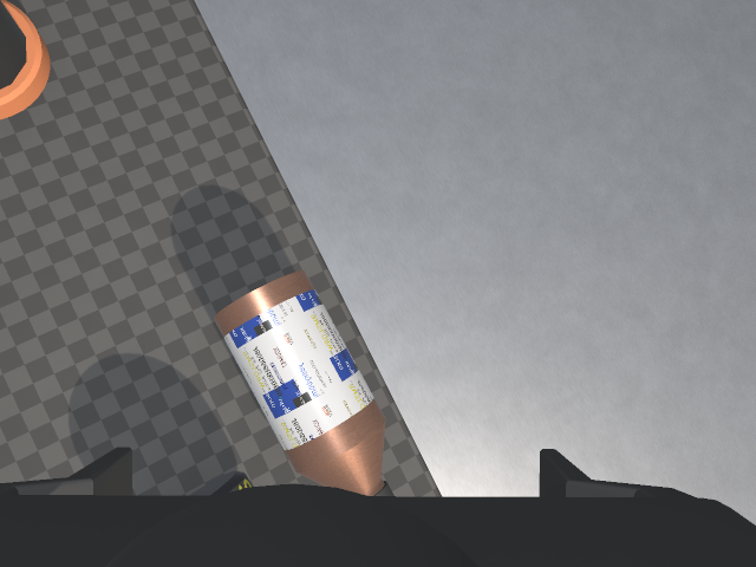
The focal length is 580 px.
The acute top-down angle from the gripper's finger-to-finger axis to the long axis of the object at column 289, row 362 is 60 degrees.
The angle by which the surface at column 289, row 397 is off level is 28 degrees.
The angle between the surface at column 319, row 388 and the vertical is 86 degrees.
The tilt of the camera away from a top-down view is 15 degrees.
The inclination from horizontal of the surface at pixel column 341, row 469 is 38 degrees.
